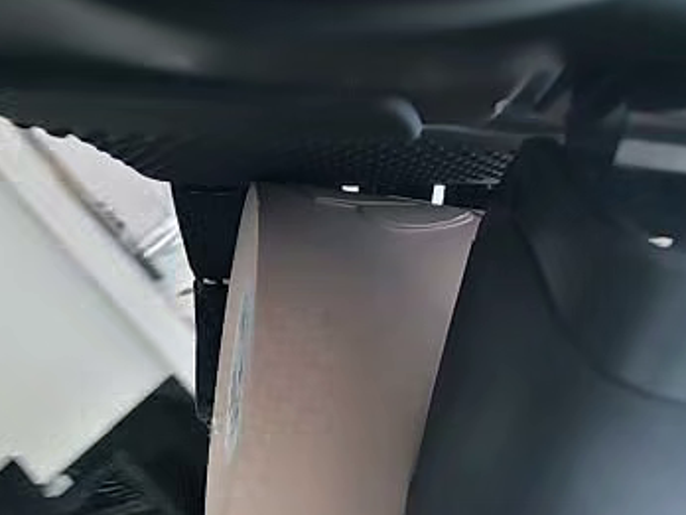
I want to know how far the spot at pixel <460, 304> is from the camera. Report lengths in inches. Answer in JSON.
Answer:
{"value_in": 2.7}
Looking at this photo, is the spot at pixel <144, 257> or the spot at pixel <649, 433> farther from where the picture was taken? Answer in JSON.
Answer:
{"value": "spot at pixel <144, 257>"}
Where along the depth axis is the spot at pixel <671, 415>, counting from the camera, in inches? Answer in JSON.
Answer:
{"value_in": 2.1}
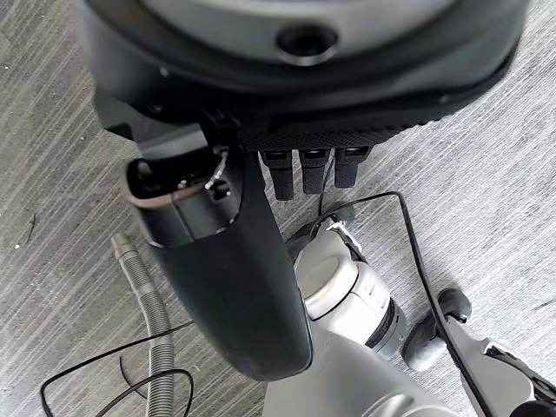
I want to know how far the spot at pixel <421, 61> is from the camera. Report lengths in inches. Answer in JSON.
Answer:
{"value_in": 2.0}
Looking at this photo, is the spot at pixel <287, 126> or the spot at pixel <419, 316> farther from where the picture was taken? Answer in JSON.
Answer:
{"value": "spot at pixel <419, 316>"}
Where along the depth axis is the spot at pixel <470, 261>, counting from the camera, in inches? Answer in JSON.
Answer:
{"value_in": 23.2}
